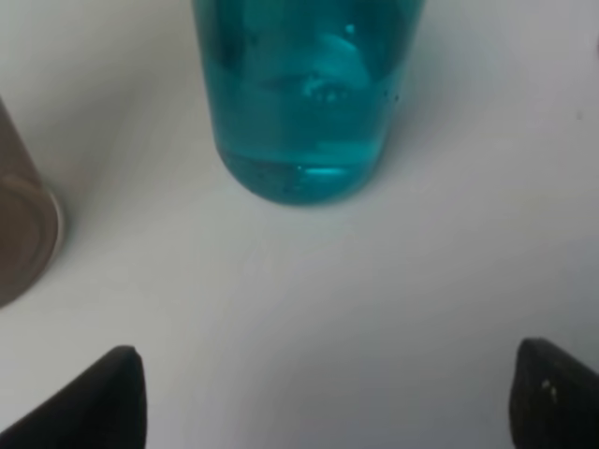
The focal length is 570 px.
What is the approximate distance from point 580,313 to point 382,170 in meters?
0.09

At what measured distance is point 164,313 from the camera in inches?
7.28

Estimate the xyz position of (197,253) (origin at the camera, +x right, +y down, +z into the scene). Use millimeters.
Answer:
(-35, 11, 198)

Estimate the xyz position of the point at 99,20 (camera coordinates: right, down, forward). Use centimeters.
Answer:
(-9.1, -9.3, 26.4)

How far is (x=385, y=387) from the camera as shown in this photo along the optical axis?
0.575 ft

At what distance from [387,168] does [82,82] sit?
132 millimetres

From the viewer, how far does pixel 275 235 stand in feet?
0.67

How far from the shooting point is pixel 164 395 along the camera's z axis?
170 millimetres

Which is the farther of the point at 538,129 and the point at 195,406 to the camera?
the point at 538,129

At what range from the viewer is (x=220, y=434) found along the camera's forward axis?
0.541 ft

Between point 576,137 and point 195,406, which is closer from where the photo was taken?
point 195,406

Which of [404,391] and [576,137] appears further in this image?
[576,137]

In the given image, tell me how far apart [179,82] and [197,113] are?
0.02 m

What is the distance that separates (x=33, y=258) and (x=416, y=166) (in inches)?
5.61

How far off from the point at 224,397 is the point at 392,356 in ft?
0.18

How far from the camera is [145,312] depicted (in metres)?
0.18

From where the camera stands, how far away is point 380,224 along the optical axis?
20.9 cm

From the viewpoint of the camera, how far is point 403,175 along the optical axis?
0.732ft

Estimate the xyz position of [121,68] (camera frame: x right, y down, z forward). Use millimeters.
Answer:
(-76, -66, 247)

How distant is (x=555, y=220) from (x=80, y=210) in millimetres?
175

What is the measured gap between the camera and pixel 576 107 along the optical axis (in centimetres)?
25.1
